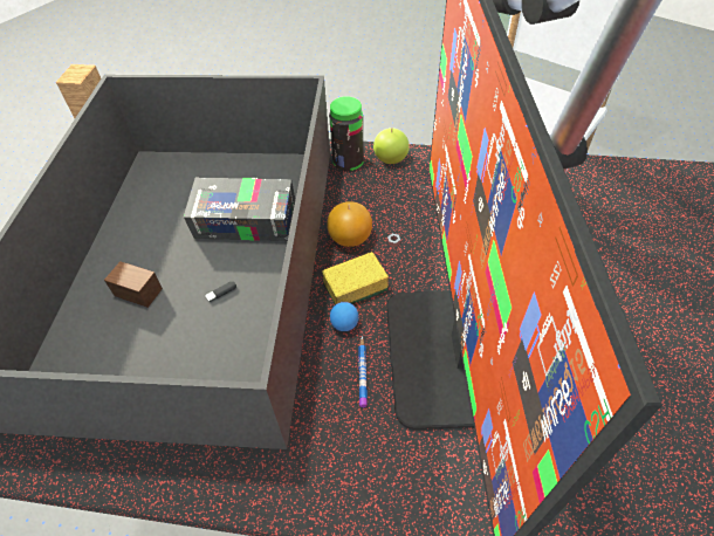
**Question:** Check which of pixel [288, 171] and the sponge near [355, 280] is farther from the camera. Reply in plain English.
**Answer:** Pixel [288, 171] is more distant.

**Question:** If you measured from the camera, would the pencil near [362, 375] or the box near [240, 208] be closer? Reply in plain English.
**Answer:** The pencil.

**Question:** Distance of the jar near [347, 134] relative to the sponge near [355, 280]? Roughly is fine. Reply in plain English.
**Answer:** approx 296 mm

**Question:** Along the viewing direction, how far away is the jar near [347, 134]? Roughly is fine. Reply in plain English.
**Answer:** The jar near [347, 134] sits about 956 mm away.

